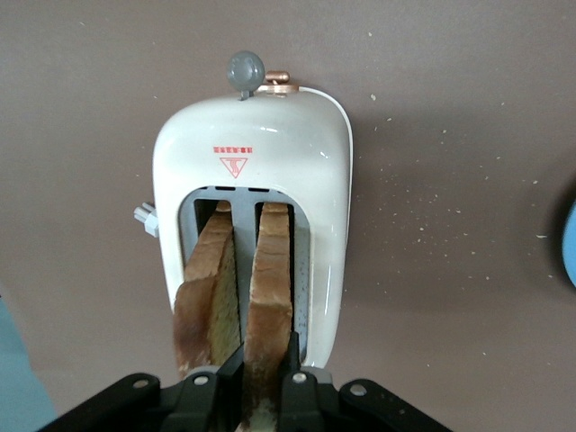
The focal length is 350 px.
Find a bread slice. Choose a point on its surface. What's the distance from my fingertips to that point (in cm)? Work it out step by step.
Where the fingertips would meet: pixel (269, 351), depth ≈ 16.4 cm
Bread slice: pixel (268, 326), depth ≈ 12.7 cm
Forward = object depth − fingertip depth = 12.7 − 16.4 = -3.7 cm
Right of the fingertips ≈ 0.2 cm
Down from the fingertips ≈ -2.4 cm
Distance = √(forward² + right² + down²) = √((-3.7)² + 0.2² + (-2.4)²) = 4.4 cm
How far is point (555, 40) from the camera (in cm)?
29.4
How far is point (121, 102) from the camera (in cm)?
37.2
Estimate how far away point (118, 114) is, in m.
0.38
